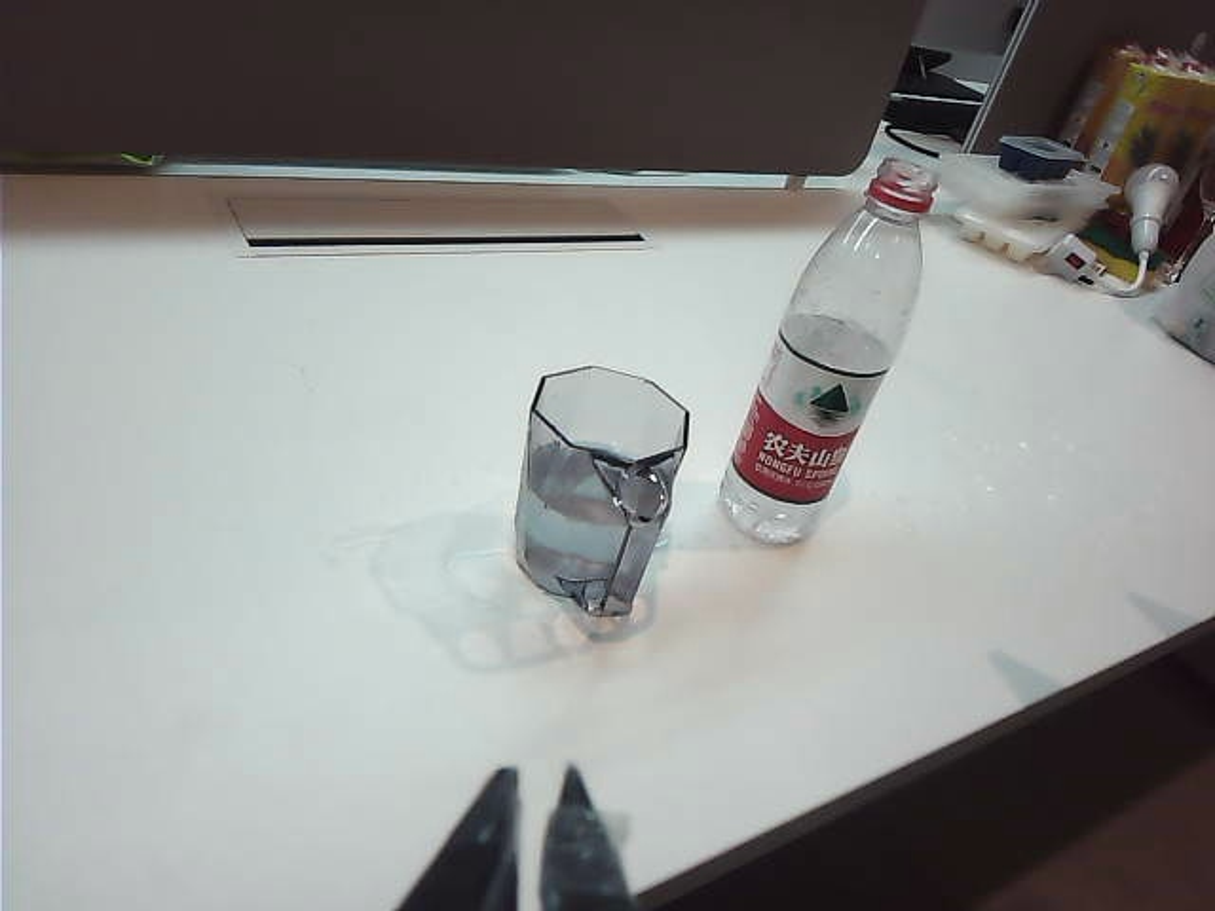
Should a gripper that must stay clear of the bottle near (821, 390) avoid moving right from the mug, as seen by the camera?
Yes
After swapping the bottle near (821, 390) with the mug, is the mug on the right or left side of the bottle near (821, 390), as seen by the camera?
Right
